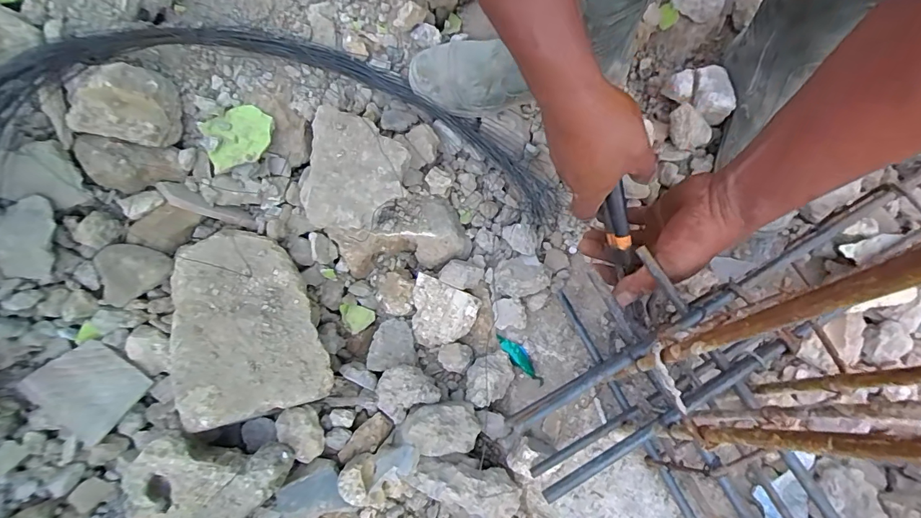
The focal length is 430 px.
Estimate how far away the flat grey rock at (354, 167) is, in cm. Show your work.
Opposite edges: (325, 104), (324, 228)
Real span ≈ 13.3 cm
Span in the image = √((325 − 324)² + (228 − 104)²) = 124 px
Distance from the camera = focal length × real span / span in the image = 430 × 13.3 / 124 = 46.1 cm
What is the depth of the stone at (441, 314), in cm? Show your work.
Opposite edges: (429, 275), (429, 347)
Real span ≈ 8.6 cm
Span in the image = 347 − 275 = 72 px
Distance from the camera = focal length × real span / span in the image = 430 × 8.6 / 72 = 51.4 cm
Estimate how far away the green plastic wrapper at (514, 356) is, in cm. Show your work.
Opposite edges: (502, 336), (534, 378)
Real span ≈ 6.1 cm
Span in the image = √((534 − 502)² + (378 − 336)²) = 53 px
Distance from the camera = focal length × real span / span in the image = 430 × 6.1 / 53 = 49.5 cm
